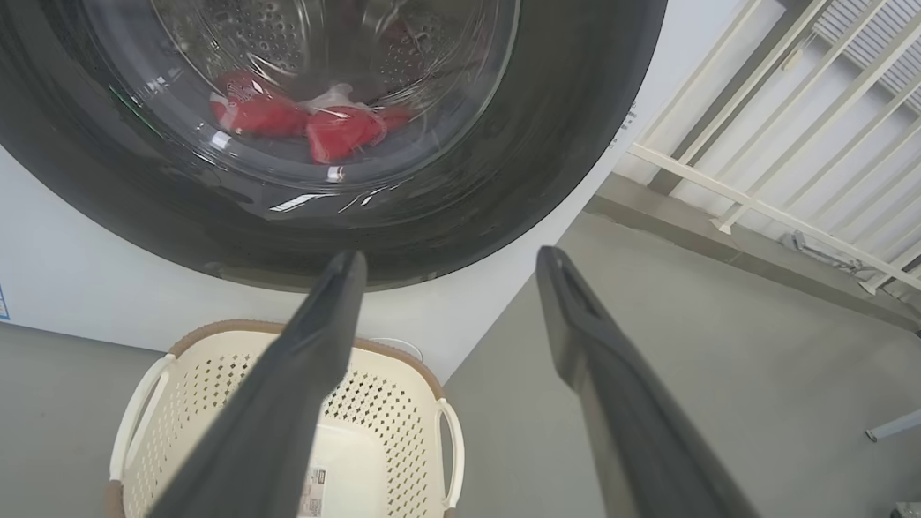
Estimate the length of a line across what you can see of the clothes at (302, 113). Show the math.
Physical size ≈ 16.7 cm
Endpoints: (216, 83), (381, 140)
Size in the image = √((381 − 216)² + (140 − 83)²) = 175 px
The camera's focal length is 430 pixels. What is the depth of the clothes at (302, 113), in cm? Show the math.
Distance from the camera = focal length × physical size / size in the image = 430 × 16.7 / 175 = 41.0 cm
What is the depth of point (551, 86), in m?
0.330
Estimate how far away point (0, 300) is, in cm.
45.4
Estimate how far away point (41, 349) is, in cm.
48.7
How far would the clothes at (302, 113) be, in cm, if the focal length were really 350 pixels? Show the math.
Distance from the camera = focal length × physical size / size in the image = 350 × 16.7 / 175 = 33.4 cm
